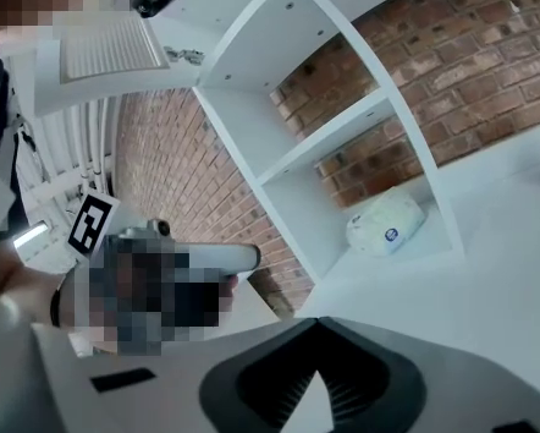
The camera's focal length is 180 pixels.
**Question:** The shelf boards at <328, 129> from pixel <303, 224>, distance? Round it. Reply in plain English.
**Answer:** Between the shelf boards at <328, 129> and pixel <303, 224>, the distance is 8 inches.

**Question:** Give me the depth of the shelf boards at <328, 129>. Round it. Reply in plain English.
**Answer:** The distance from the camera to the shelf boards at <328, 129> is 10 inches.

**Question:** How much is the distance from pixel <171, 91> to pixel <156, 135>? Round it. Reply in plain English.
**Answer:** In the real scene, pixel <171, 91> and pixel <156, 135> are separated by 14 inches, point to point.

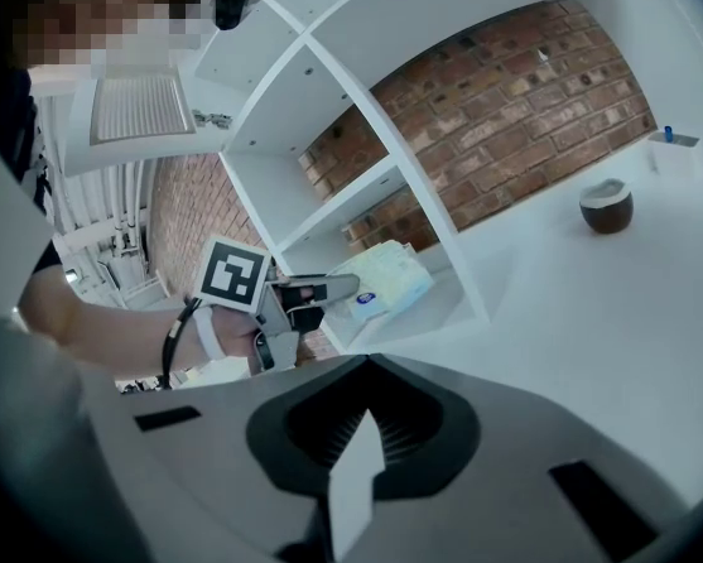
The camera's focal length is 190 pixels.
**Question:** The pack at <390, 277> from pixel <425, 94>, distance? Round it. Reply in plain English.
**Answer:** Between the pack at <390, 277> and pixel <425, 94>, the distance is 20 inches.

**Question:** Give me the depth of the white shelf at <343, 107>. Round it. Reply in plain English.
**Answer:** The distance from the camera to the white shelf at <343, 107> is 14 inches.

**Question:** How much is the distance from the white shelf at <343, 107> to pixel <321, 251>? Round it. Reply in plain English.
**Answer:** In the real scene, the white shelf at <343, 107> and pixel <321, 251> are separated by 14 inches, point to point.

